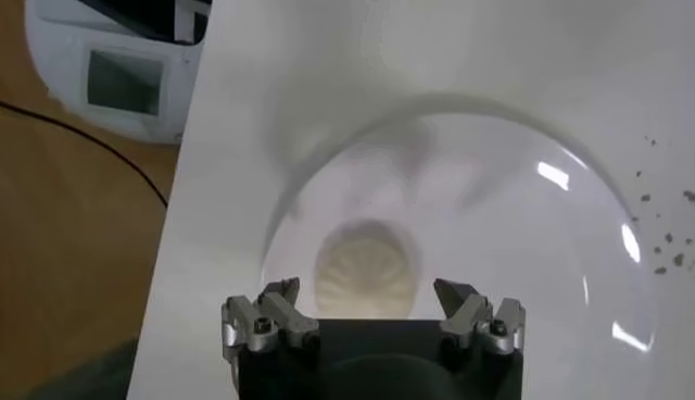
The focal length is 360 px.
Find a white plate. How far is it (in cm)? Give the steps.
Pixel: (513, 219)
Opposite edges: (310, 179), (653, 311)
Size in the image = sqrt((653 - 310)**2 + (311 - 179)**2) = 368 px
Real size ~ 30.2 cm
Depth = focal length * real size / size in the image = 360 * 30.2 / 368 = 29.5 cm
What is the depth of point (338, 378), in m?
0.13
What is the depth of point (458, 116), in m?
0.29
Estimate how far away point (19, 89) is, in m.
1.04
